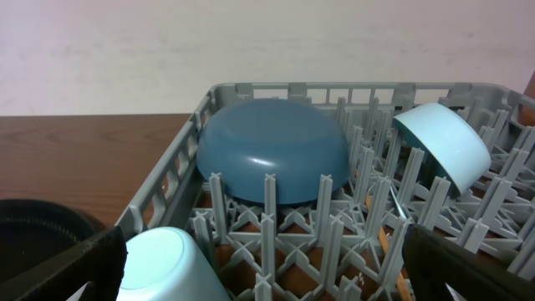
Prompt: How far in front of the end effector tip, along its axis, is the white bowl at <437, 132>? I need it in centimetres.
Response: 19.9 centimetres.

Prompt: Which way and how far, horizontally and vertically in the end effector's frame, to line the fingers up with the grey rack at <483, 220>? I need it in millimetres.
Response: Right by 215 millimetres, down by 103 millimetres.

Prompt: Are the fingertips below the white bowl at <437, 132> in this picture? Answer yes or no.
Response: Yes.

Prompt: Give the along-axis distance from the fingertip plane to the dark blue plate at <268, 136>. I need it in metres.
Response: 0.212 metres.

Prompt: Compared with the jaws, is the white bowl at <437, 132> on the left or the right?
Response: Right.

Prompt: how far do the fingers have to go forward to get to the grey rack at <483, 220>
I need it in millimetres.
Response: 142 millimetres.

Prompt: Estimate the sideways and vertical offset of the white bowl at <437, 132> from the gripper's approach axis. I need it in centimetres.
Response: Right by 18.3 centimetres, down by 3.2 centimetres.

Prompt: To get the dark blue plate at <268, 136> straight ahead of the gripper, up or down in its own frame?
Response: Down.

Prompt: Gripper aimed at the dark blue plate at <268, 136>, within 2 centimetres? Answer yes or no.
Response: No.

